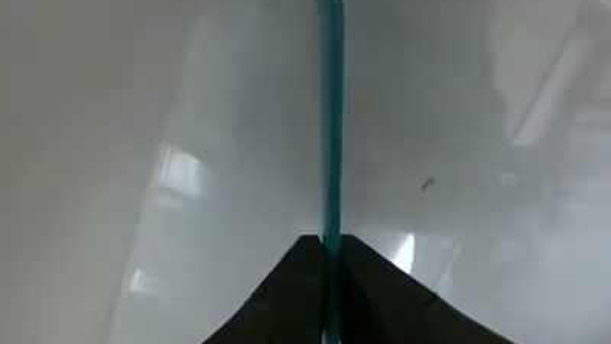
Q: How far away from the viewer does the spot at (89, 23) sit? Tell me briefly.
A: It's about 4.6 inches away.
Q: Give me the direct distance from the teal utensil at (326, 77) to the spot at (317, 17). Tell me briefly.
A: ~0.5 inches
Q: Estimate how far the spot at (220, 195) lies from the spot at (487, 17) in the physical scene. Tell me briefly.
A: My estimate is 2.8 inches.
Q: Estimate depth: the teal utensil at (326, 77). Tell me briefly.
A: About 4.3 inches from the camera.
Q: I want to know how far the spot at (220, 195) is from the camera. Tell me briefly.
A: I'd say 4.8 inches.
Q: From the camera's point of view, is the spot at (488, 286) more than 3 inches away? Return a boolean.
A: true
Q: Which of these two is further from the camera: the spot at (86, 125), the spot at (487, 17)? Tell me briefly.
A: The more distant is the spot at (86, 125).
